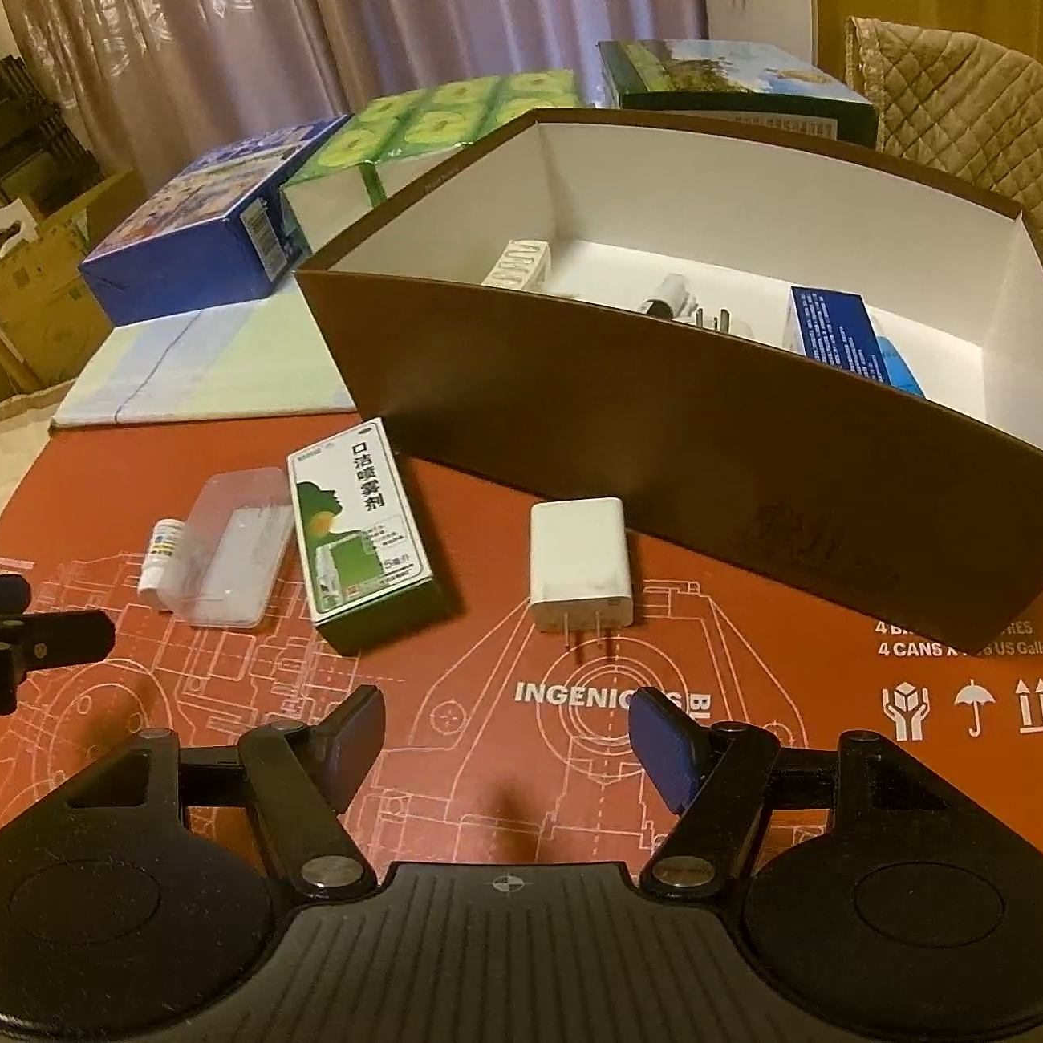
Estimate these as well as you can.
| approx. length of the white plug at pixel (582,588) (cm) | 6 |
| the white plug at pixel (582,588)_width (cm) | 4 |
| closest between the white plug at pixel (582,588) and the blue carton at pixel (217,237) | white plug |
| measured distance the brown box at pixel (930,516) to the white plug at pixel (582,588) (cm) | 14 |
